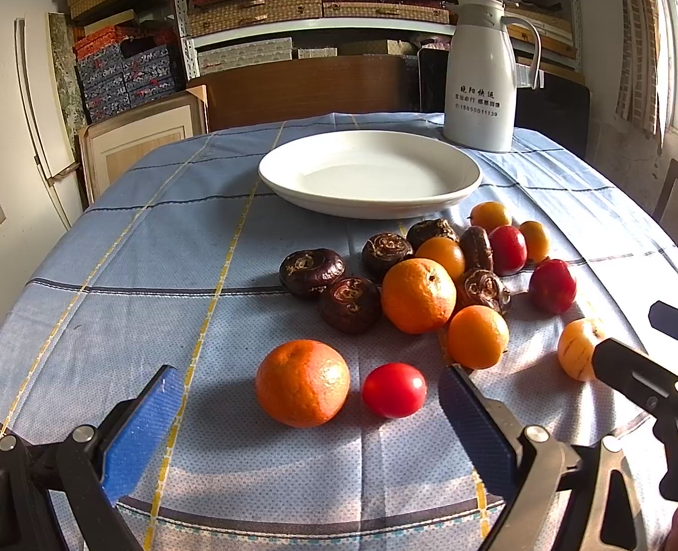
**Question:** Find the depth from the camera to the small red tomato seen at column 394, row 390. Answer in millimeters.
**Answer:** about 139 millimeters

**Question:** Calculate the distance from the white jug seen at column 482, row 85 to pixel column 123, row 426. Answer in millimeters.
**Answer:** about 596 millimeters

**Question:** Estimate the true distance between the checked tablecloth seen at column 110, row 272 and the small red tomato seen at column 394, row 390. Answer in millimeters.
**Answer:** about 282 millimeters

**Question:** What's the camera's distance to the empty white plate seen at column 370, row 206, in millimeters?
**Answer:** about 250 millimeters

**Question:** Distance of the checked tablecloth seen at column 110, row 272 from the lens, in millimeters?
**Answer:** about 250 millimeters

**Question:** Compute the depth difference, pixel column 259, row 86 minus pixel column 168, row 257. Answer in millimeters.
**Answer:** about 788 millimeters

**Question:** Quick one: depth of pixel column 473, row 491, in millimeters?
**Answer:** about 112 millimeters

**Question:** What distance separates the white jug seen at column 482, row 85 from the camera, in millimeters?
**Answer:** about 419 millimeters

